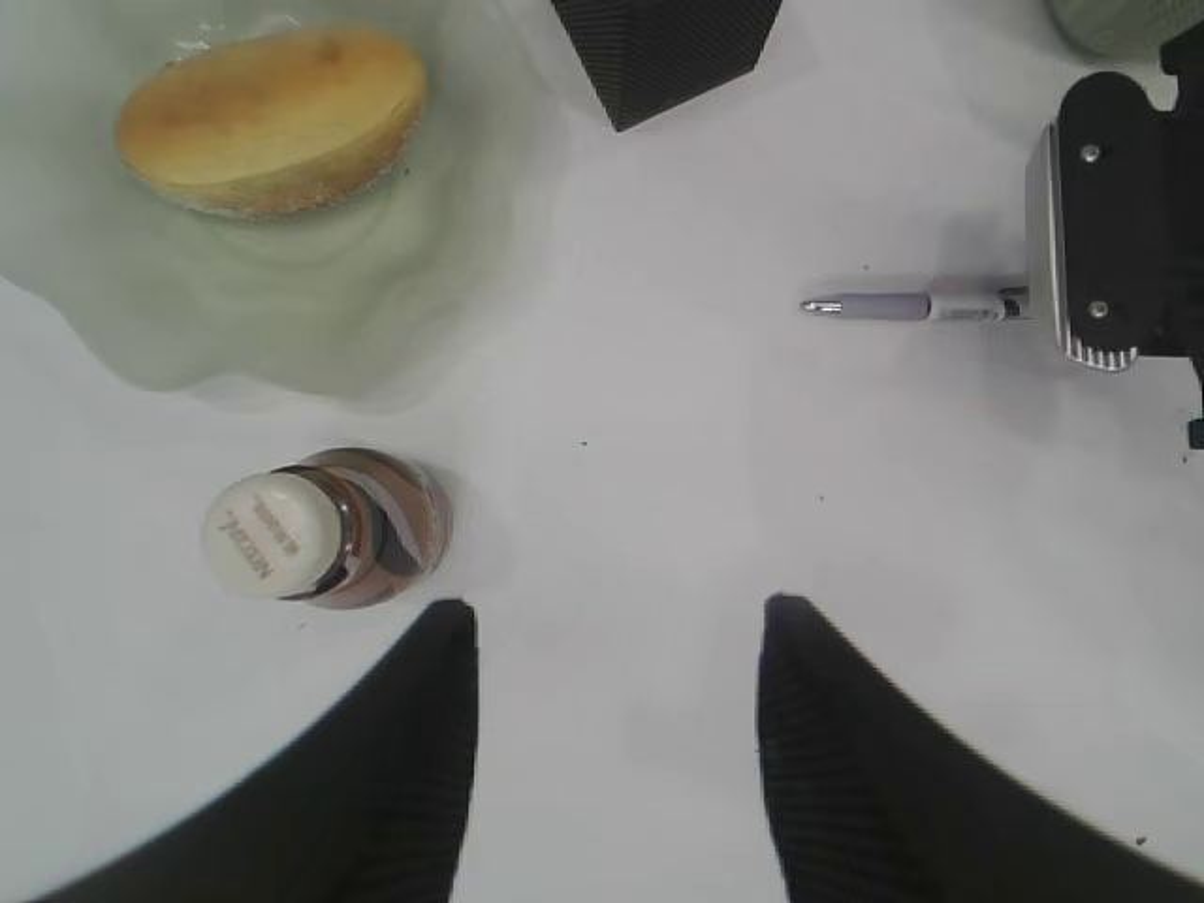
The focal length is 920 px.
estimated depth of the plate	401 millimetres
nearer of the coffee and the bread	The coffee
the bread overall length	113 millimetres
